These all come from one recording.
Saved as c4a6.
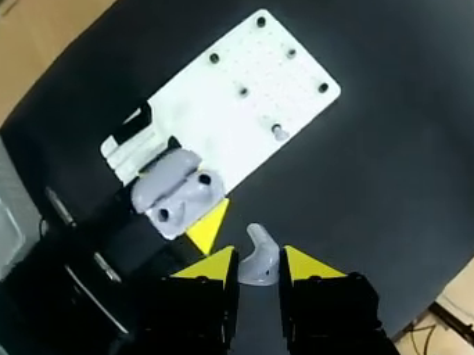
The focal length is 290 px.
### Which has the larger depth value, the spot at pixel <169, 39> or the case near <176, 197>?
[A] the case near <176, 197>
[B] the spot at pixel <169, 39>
B

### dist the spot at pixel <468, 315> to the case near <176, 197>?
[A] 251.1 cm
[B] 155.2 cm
B

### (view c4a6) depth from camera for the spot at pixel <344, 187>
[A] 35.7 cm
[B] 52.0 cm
A

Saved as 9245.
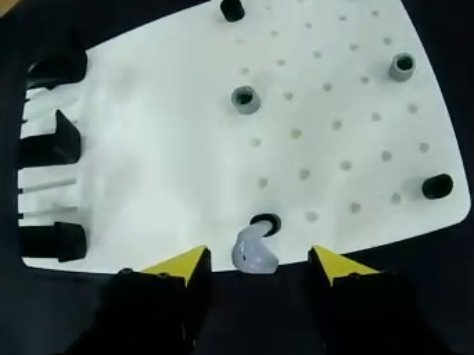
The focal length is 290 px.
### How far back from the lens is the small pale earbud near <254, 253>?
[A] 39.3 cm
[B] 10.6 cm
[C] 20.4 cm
B

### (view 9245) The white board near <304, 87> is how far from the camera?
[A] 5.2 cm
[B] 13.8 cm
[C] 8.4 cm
B

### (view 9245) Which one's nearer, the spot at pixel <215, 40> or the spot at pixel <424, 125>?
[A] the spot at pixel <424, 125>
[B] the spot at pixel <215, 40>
A

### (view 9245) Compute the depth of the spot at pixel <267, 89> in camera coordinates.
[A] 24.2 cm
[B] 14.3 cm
B

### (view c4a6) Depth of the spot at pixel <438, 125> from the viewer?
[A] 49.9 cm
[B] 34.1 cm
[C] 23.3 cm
B

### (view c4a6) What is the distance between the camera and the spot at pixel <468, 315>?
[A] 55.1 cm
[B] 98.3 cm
B

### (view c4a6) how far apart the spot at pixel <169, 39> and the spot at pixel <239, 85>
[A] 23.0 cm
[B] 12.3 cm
B

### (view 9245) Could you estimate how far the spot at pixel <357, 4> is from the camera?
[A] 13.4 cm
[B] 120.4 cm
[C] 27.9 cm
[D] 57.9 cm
A

